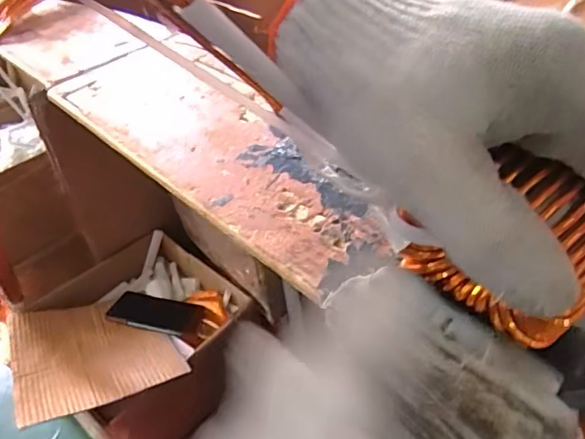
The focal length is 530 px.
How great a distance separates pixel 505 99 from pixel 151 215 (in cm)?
90.4

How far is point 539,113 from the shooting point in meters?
0.166

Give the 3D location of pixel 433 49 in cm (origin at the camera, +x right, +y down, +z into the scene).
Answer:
(4.6, -5.6, 17.0)

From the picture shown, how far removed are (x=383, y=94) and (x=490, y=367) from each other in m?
0.106

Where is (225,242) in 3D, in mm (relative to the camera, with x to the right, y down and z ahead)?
(-115, 39, 916)

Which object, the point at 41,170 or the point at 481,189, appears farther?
the point at 41,170

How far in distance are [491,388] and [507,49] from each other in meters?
0.116

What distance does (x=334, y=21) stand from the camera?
0.613ft

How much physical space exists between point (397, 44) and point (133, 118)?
50.0cm

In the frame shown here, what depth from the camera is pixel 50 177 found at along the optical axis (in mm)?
995

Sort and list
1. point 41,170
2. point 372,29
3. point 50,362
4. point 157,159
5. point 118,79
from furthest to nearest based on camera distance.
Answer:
point 41,170 > point 50,362 > point 118,79 > point 157,159 > point 372,29

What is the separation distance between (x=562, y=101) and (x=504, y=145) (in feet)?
0.081

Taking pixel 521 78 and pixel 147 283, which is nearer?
pixel 521 78

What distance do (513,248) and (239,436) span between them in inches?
3.86

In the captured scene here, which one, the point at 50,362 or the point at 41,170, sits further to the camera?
the point at 41,170

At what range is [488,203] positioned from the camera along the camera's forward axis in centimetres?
15.6

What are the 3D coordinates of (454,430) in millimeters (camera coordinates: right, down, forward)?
(59, 76, 187)

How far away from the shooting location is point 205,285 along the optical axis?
1055mm

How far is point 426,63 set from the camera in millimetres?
170

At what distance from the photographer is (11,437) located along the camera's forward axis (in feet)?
3.870

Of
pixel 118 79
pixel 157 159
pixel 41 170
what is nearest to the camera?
pixel 157 159

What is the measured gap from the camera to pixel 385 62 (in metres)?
0.176

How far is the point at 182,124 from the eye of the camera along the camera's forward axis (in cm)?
58.7
